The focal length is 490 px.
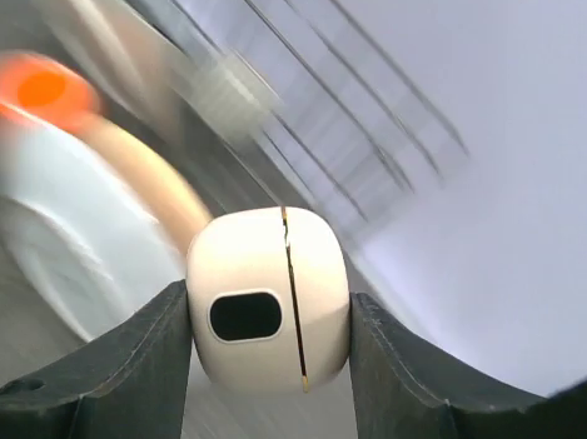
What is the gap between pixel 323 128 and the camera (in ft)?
2.085

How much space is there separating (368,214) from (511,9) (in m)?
0.270

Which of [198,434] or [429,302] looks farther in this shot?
[429,302]

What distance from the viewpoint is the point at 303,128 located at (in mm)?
657

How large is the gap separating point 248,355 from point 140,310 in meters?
0.031

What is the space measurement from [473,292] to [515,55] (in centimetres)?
27.5

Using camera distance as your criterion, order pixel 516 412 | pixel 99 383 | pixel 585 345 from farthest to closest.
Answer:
pixel 585 345
pixel 99 383
pixel 516 412

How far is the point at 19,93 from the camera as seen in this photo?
1.334 ft

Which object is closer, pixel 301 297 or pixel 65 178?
pixel 301 297

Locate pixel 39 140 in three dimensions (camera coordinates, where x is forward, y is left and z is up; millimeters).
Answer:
(303, 159, 49)

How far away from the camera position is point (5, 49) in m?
0.556

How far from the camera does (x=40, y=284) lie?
0.366m

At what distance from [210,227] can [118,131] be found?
23.1 centimetres

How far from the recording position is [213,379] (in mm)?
134

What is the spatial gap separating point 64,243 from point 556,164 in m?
0.444

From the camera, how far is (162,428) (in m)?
0.099

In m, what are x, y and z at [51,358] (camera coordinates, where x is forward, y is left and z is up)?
(0.431, 0.219, -0.126)

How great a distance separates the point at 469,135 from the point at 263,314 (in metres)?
0.460

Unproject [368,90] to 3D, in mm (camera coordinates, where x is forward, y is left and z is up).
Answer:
(580, -87, 149)

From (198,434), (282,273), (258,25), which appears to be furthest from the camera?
(258,25)

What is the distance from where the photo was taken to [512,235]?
0.540m

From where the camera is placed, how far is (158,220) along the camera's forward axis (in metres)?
0.275

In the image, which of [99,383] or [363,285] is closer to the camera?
[99,383]
